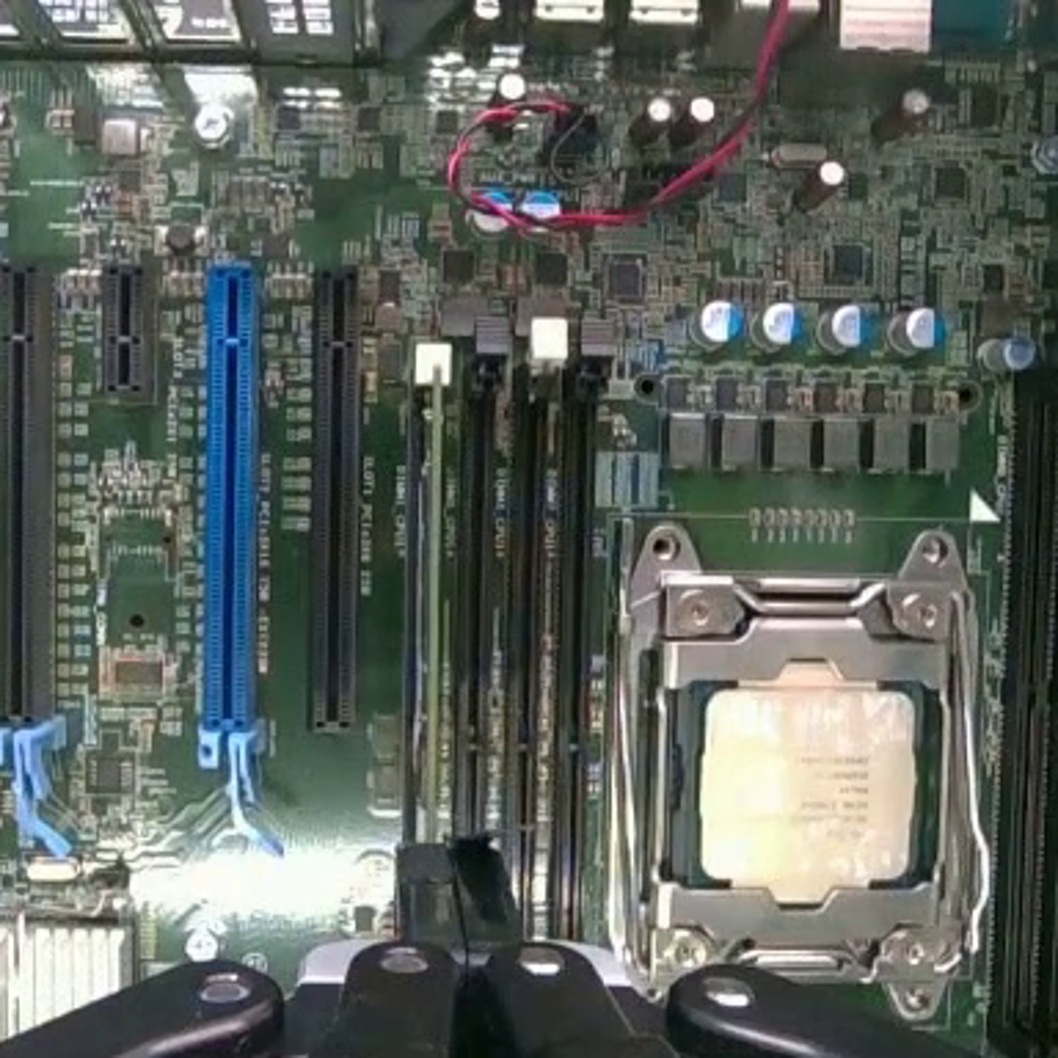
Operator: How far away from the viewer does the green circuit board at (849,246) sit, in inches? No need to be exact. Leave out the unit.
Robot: 9
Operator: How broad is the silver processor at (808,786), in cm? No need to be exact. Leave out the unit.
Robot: 4
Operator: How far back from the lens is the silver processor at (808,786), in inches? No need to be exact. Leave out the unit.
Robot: 9
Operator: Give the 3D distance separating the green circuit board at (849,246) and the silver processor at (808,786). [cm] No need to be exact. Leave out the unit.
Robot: 11
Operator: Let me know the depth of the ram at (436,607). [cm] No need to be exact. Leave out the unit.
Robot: 22
